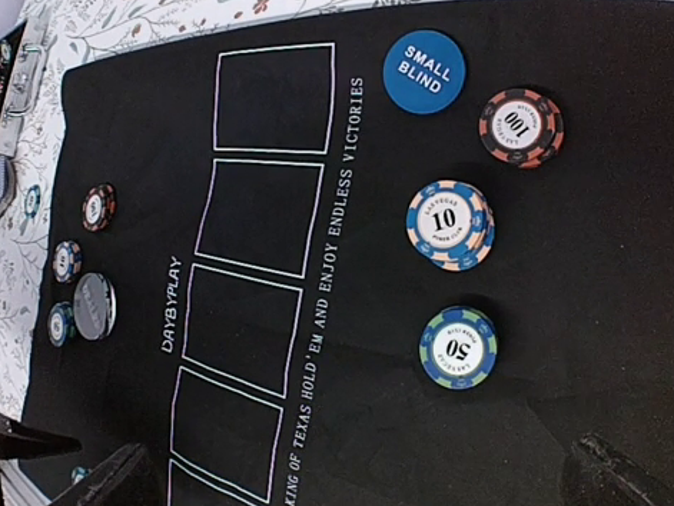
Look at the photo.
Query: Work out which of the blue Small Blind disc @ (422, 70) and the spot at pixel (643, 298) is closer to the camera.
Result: spot at pixel (643, 298)
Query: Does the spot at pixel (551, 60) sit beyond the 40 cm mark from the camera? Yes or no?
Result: no
